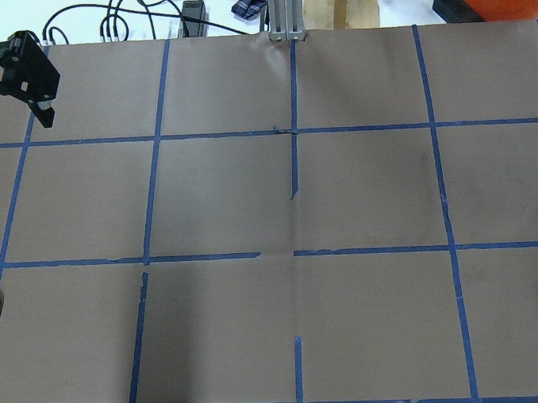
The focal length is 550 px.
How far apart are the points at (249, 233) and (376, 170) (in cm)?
24.2
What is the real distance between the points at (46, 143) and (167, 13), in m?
0.43
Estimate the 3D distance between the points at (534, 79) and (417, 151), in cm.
26.6
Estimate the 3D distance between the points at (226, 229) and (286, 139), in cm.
20.4
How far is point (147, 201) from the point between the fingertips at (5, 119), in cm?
38.5
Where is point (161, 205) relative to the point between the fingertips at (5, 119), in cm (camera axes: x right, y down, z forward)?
7.6, 5.0, 37.5
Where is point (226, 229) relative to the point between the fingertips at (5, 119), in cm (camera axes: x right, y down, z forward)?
18.9, 9.2, 34.4
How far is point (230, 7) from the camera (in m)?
1.22
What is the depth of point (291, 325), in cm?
83.5
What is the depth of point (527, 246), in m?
0.87
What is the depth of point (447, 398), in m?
0.78
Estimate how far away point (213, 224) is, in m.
0.91
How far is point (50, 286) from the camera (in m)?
0.88
